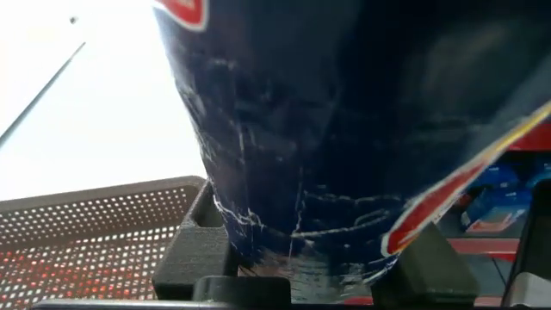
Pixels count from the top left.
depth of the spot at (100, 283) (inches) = 15.1
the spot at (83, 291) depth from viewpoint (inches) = 14.9
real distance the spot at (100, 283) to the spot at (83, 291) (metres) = 0.022
